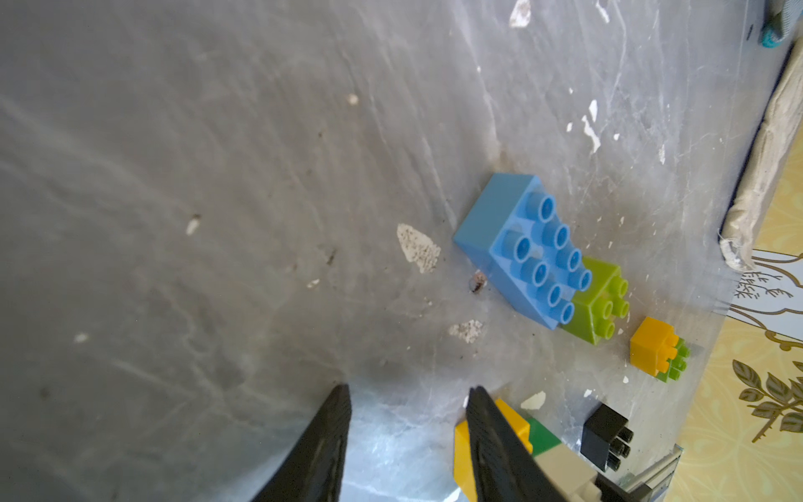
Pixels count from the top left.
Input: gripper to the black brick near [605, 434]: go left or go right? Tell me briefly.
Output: Going by the photo, right.
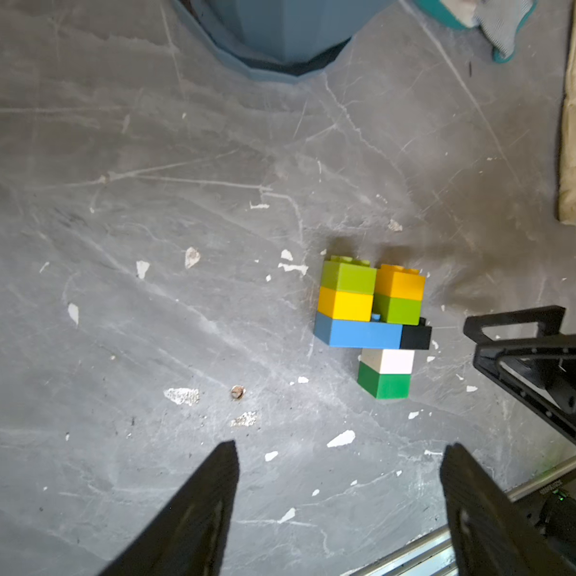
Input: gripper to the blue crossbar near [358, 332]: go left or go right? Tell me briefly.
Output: Going by the photo, right.
